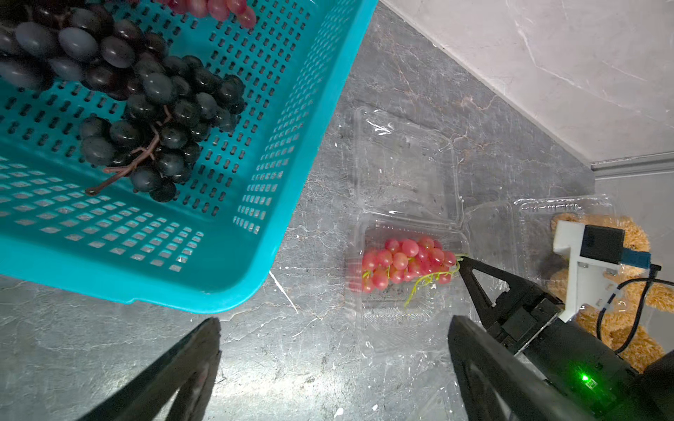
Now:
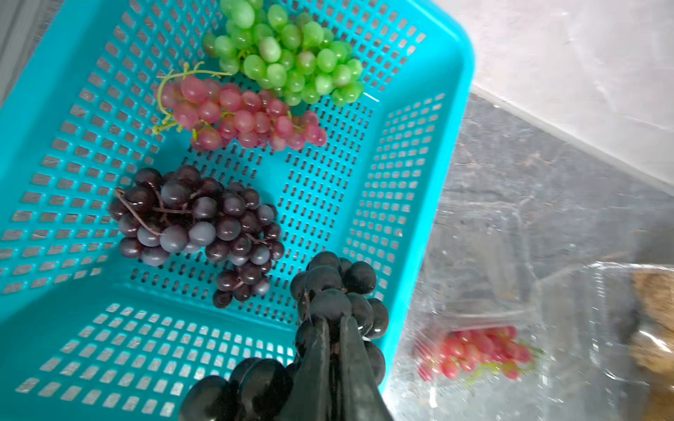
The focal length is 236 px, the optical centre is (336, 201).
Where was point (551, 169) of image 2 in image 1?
[483, 115]
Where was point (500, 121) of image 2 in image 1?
[437, 59]
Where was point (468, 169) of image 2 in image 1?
[406, 97]
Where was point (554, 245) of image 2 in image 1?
[485, 185]
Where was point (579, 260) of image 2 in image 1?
[506, 201]
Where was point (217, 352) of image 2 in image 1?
[98, 204]
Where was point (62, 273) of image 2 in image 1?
out of view
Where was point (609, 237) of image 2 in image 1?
[532, 187]
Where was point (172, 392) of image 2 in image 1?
[12, 204]
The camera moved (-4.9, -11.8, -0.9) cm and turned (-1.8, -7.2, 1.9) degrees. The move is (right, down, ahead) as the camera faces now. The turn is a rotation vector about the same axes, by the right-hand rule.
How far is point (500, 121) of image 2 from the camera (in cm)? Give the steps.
Same point in image 1: (437, 59)
Lens distortion: small, but non-square pixels can throw off triangulation
Depth ≈ 36.4 cm
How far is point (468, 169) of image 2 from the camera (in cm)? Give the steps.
Same point in image 1: (406, 97)
Lens distortion: small, but non-square pixels can throw off triangulation
Depth ≈ 34.2 cm
